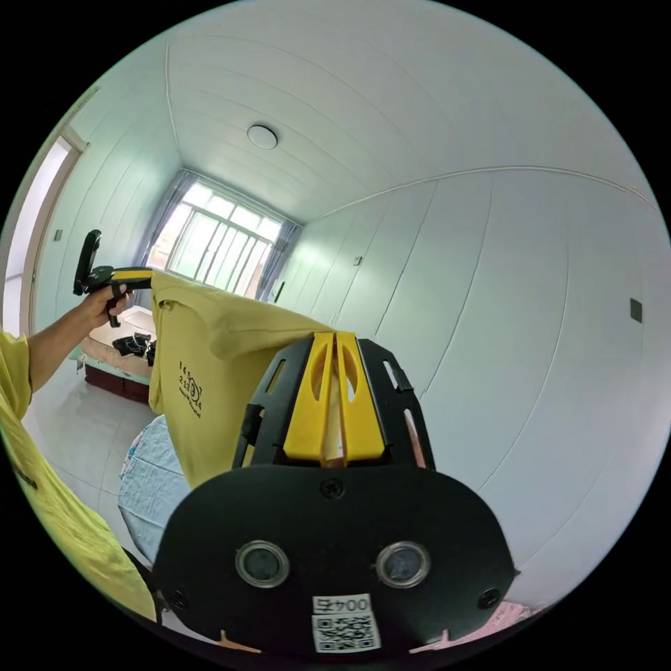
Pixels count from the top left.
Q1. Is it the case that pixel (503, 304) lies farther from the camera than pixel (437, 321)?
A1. No.

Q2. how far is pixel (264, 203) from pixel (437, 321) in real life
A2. 3.89 metres.

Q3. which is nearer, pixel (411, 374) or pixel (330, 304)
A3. Pixel (411, 374).

